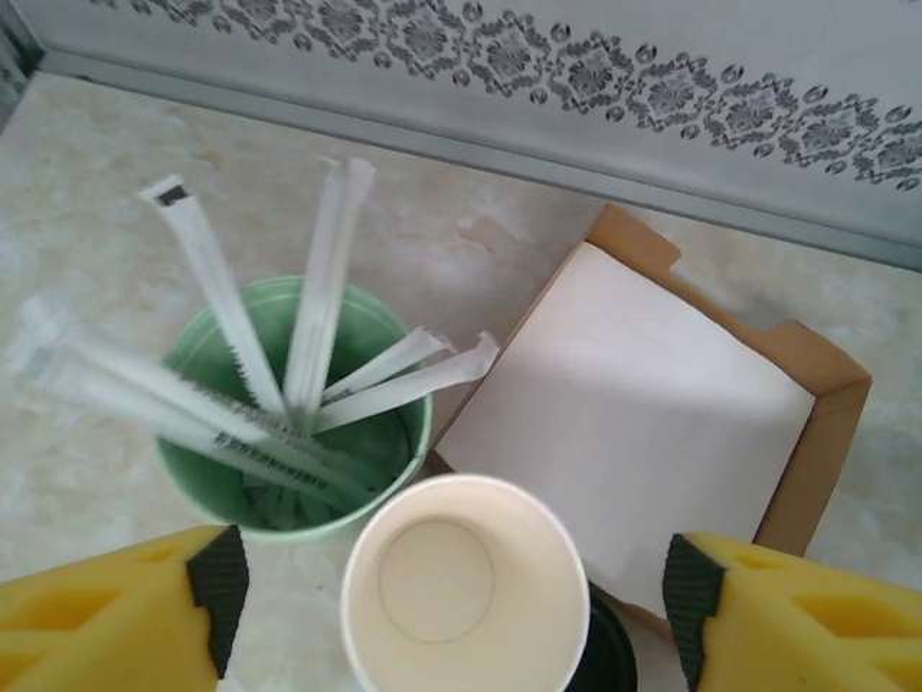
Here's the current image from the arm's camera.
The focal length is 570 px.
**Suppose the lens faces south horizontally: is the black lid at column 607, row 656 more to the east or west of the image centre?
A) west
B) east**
A)

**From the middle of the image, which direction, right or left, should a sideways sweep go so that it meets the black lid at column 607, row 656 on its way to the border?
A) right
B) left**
A)

